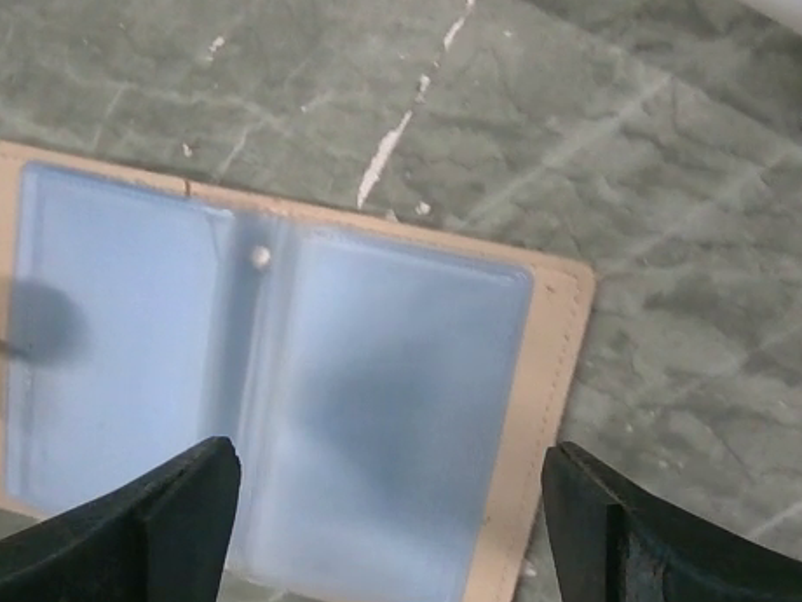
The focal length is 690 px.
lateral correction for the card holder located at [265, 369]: Left.
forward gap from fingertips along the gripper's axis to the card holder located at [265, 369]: 3.3 cm.
